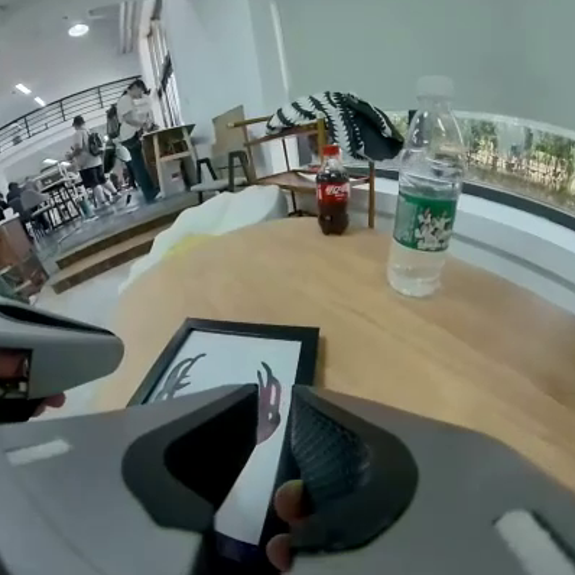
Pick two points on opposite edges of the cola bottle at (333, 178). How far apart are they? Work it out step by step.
Physical size: about 16.4 cm
Edge pixels: (333, 146), (333, 233)
Apparent size = 233 - 146 = 87 px
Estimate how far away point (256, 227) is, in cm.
53.3
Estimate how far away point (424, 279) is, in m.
0.227
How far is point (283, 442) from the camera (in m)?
0.138
